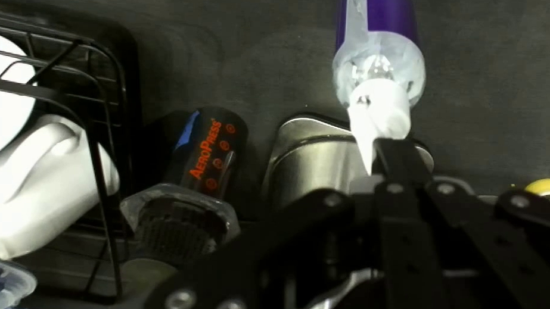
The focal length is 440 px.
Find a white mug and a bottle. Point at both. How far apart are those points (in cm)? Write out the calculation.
White mug: pixel (27, 194), depth ≈ 33.4 cm
Bottle: pixel (379, 66), depth ≈ 20.3 cm
Difference in the image plane ≈ 26.3 cm
Depth difference = 33.4 − 20.3 = 13.1 cm
Straight-line distance = √(difference in the image plane² + depth difference²) = √(26.3² + 13.1²) = 29.4 cm
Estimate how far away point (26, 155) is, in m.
0.322
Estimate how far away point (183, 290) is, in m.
0.086
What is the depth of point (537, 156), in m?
0.438
